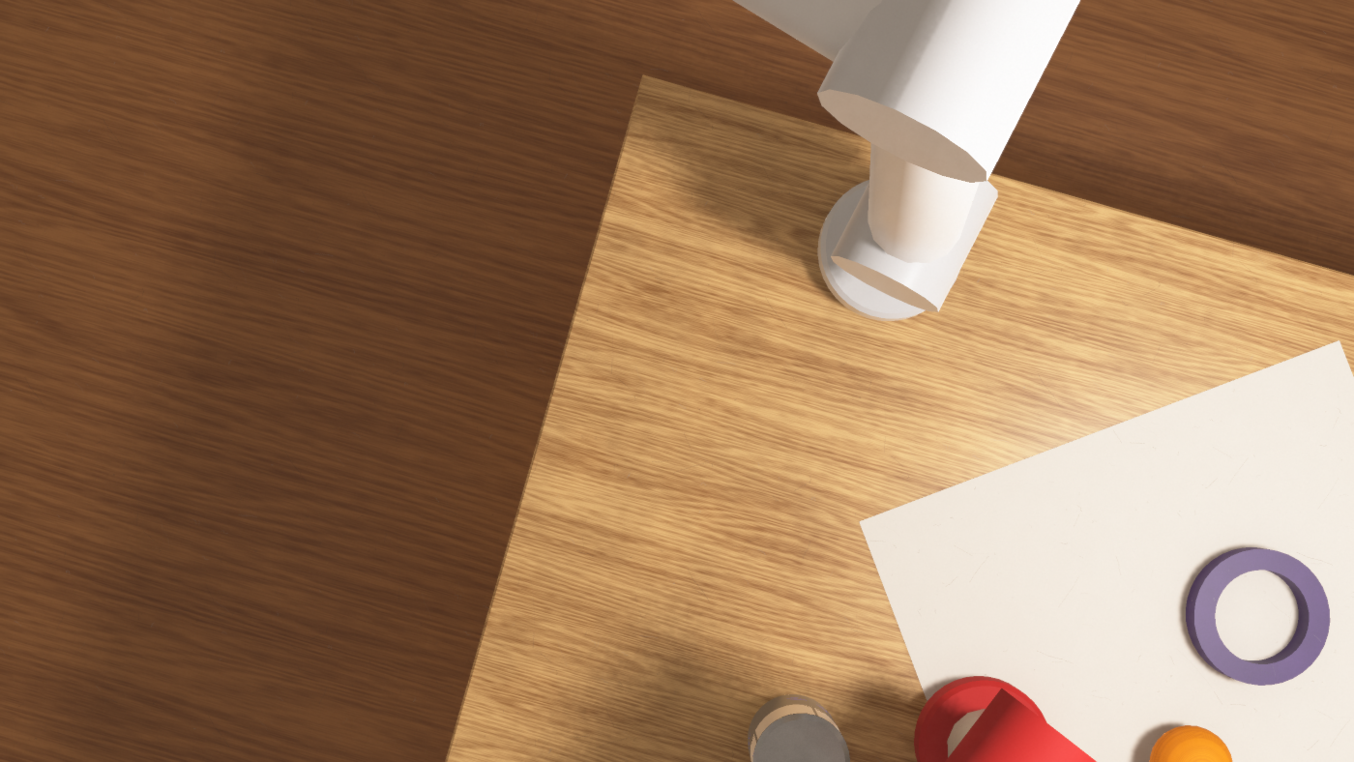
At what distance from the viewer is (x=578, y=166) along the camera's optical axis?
2.12 meters

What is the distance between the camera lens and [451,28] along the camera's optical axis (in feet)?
6.97

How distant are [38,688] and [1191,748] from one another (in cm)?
138.5

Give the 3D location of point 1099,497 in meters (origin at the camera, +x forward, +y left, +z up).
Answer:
(1.430, -0.348, -0.096)

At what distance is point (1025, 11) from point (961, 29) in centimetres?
3.2

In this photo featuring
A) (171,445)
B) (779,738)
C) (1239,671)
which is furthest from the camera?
(171,445)

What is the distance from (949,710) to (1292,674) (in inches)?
11.06

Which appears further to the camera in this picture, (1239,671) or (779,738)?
(1239,671)

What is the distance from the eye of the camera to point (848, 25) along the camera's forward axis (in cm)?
79.8

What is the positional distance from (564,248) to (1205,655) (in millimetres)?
985

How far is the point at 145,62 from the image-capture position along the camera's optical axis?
6.962 feet

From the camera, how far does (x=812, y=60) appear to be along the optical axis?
6.963 feet

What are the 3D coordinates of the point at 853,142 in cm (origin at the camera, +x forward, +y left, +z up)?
(144.2, -14.7, 19.8)

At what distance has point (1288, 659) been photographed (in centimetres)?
140.1

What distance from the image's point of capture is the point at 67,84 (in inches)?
83.51

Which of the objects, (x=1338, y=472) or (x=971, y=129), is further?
(x=1338, y=472)

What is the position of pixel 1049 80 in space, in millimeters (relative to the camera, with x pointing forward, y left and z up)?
(2121, -456, 367)

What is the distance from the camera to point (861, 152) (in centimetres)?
144.2

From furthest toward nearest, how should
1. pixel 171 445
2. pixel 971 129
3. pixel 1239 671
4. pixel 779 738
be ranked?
pixel 171 445
pixel 1239 671
pixel 779 738
pixel 971 129

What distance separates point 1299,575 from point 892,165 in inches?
25.68

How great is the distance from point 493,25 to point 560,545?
908mm

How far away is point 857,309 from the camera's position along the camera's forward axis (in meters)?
1.41
